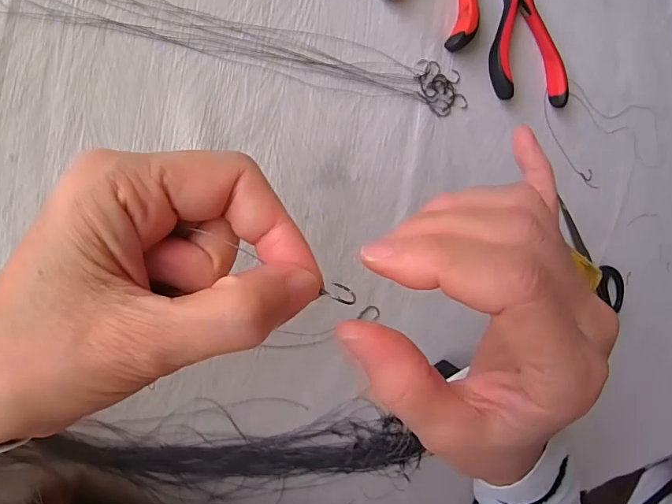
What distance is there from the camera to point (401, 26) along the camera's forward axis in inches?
10.33

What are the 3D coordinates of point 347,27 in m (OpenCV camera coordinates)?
(0.011, -0.124, 0.249)

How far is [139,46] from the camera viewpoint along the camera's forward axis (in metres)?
0.206

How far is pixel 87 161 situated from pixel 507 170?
0.878 ft

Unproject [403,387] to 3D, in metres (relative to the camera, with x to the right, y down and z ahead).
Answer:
(0.020, 0.037, 0.130)

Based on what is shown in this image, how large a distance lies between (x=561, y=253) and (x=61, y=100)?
0.219 m

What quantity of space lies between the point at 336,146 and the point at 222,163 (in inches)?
5.41

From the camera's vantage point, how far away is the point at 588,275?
0.349 meters

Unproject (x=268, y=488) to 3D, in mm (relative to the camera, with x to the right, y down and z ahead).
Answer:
(-36, 147, 273)

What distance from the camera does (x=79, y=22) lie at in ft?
0.631

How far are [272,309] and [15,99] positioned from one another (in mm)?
175

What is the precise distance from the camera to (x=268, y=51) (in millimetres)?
234

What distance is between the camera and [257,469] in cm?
26.5

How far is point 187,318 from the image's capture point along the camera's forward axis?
4.24 inches

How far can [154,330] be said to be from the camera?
0.106m

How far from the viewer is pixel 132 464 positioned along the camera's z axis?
0.775ft
